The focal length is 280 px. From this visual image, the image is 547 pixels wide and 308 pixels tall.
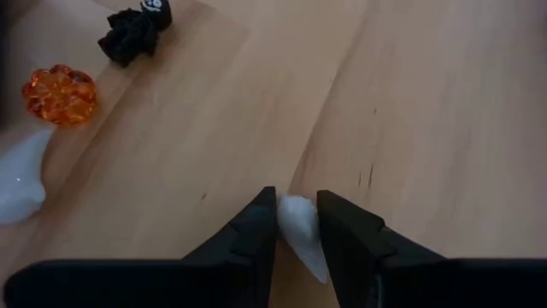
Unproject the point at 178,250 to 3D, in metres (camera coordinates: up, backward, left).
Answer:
(-0.031, -0.091, 0.032)

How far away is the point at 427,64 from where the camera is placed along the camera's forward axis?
0.414 feet

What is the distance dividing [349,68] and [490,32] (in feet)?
0.266

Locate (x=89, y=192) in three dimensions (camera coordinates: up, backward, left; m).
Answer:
(-0.012, -0.091, 0.061)

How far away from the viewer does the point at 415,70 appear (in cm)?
12.4

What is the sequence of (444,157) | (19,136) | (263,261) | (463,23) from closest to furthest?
1. (263,261)
2. (19,136)
3. (444,157)
4. (463,23)

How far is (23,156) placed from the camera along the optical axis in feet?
0.282

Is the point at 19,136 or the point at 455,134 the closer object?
the point at 19,136

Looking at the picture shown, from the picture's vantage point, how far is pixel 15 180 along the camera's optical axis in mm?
86

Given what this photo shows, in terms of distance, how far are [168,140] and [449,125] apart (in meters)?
0.116

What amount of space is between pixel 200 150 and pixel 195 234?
2.9 centimetres

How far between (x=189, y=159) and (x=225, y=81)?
3.4 cm

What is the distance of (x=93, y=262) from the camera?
0.035m

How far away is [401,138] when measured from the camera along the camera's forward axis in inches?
4.48

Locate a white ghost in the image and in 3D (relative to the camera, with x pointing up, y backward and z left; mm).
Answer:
[301, 231], at (-26, -95, -9)

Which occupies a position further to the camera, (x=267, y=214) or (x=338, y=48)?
(x=338, y=48)

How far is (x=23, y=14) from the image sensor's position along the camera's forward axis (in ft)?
0.349

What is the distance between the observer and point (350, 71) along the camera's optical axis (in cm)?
11.9
